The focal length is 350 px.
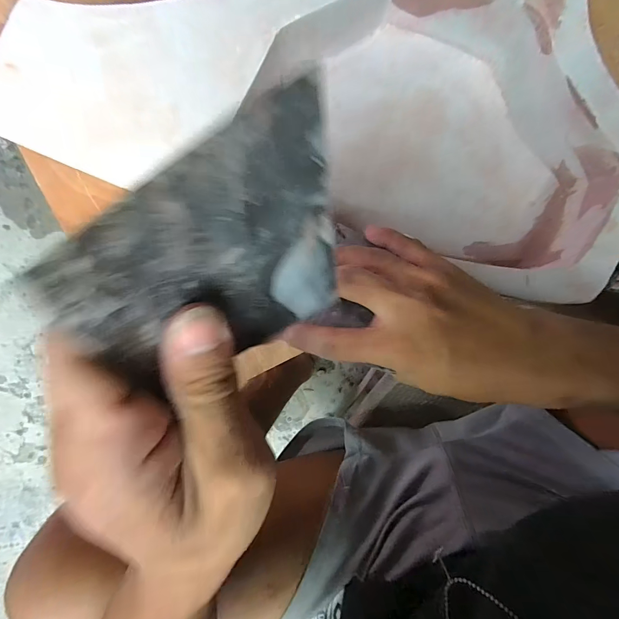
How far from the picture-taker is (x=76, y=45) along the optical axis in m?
0.28

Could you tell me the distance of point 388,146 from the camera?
1.207ft

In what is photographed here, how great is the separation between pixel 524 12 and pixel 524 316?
0.891 ft

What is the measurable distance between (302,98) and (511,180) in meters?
0.36

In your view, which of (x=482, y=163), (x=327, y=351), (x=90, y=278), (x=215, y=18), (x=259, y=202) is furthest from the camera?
(x=482, y=163)

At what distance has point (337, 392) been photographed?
2.345 feet

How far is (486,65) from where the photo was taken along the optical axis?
0.36 meters

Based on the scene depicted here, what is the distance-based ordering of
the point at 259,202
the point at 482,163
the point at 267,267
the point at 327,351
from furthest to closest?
the point at 482,163 > the point at 327,351 > the point at 267,267 > the point at 259,202

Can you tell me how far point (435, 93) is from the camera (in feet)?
1.20

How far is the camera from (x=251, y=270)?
13.3 cm

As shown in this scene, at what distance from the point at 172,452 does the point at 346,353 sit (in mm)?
120

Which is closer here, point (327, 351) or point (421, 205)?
point (327, 351)

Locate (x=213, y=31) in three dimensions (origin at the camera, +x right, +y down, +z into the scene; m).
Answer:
(-0.078, -0.226, 0.283)

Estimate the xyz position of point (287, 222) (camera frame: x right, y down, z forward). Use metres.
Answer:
(-0.008, -0.033, 0.132)

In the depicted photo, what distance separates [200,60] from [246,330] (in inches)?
10.07

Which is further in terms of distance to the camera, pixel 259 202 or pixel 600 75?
pixel 600 75

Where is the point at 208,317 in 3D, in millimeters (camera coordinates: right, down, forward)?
(-34, 3, 117)

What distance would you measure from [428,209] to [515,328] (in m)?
0.20

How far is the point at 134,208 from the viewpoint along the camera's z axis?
9.0 cm

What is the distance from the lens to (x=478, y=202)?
1.218 ft

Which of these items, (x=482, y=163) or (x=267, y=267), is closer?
(x=267, y=267)

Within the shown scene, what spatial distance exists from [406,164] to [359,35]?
137 millimetres

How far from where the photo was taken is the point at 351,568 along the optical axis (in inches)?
14.24
